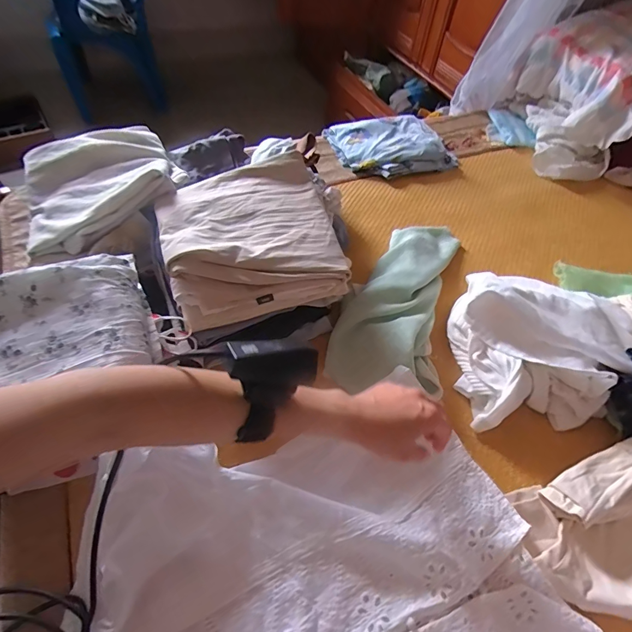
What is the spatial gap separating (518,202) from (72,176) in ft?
2.715

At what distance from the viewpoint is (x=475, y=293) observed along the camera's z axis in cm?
54.9

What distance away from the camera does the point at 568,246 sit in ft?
2.452

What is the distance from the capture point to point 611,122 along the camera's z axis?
0.809 m

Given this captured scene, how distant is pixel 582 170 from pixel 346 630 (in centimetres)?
96.8

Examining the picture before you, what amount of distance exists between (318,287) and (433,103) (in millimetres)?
1291

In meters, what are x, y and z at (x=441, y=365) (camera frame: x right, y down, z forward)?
(0.178, 0.071, 0.559)

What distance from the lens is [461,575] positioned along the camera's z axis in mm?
399

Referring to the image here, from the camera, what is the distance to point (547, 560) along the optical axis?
1.314 ft

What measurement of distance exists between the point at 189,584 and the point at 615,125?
107.3 cm

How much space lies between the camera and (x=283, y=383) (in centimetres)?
30.2

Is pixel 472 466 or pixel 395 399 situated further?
pixel 472 466

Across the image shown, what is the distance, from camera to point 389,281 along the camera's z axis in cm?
60.3

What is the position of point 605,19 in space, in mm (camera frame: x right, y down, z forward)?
(663, -679, 899)

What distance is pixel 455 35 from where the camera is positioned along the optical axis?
128.7 cm

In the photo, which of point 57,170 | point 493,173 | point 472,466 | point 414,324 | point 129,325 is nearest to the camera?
point 129,325

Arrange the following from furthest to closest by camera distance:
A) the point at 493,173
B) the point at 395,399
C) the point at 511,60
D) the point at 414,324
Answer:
1. the point at 511,60
2. the point at 493,173
3. the point at 414,324
4. the point at 395,399

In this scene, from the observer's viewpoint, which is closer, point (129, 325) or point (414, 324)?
point (129, 325)

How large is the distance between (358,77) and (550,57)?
2.789 ft

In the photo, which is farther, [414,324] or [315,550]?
[414,324]

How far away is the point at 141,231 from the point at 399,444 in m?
0.468

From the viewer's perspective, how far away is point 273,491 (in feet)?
1.372

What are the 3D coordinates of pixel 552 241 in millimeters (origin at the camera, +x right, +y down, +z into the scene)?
(450, -142, 749)
